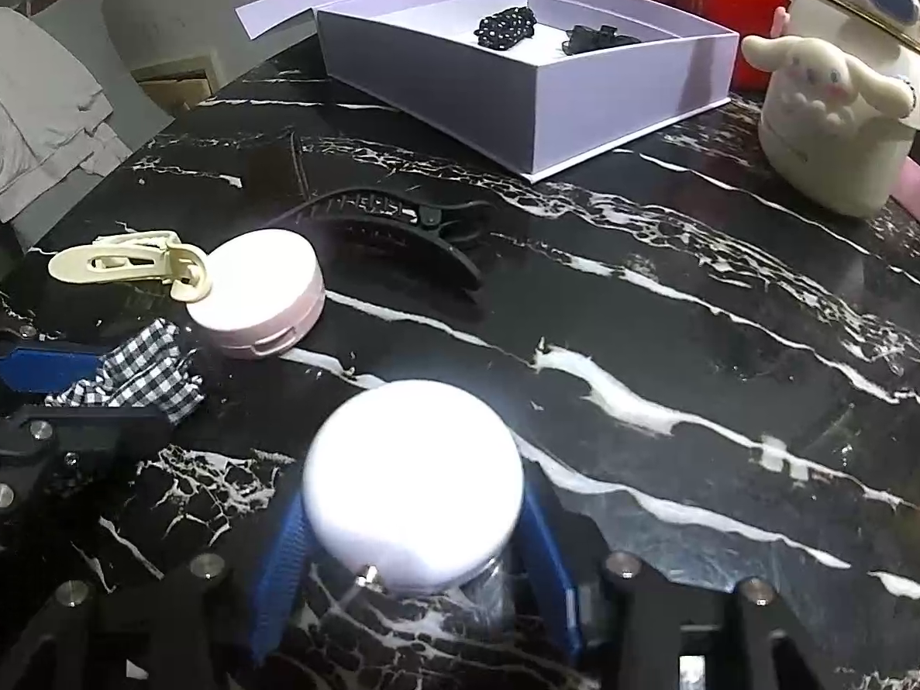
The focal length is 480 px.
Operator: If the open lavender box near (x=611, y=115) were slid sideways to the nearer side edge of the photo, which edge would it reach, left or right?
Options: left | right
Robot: right
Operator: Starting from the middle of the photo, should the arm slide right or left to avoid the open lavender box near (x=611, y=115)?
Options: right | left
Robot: left
